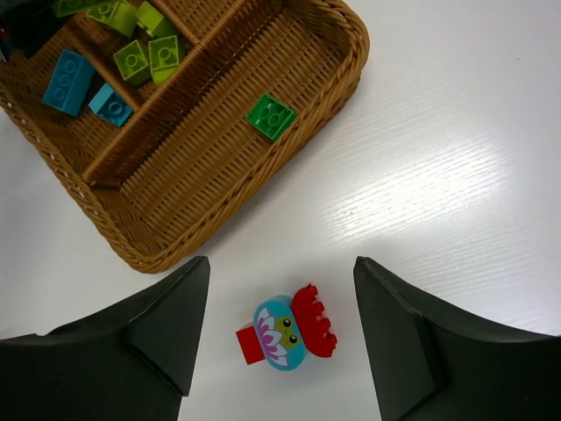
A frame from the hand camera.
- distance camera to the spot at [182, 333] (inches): 4
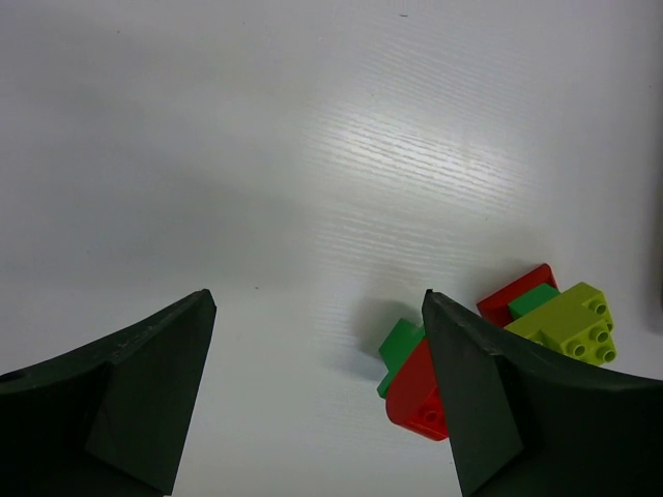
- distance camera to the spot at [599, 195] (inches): 12
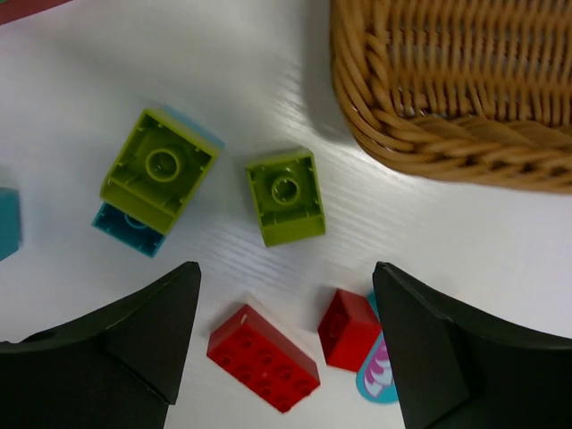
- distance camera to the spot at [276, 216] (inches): 7
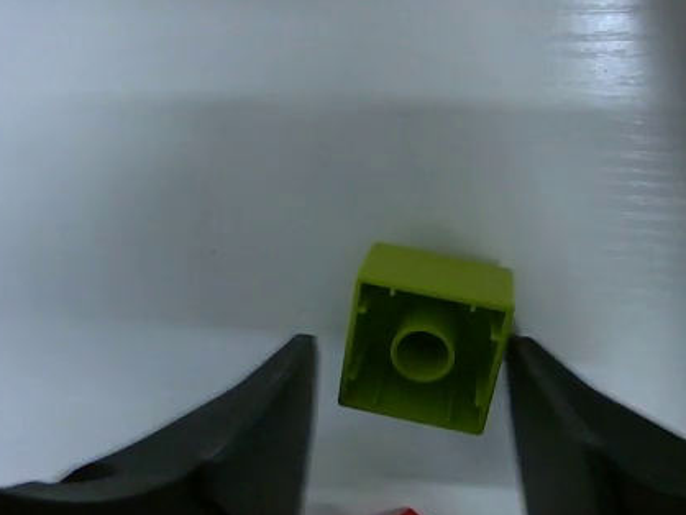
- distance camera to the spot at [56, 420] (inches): 7
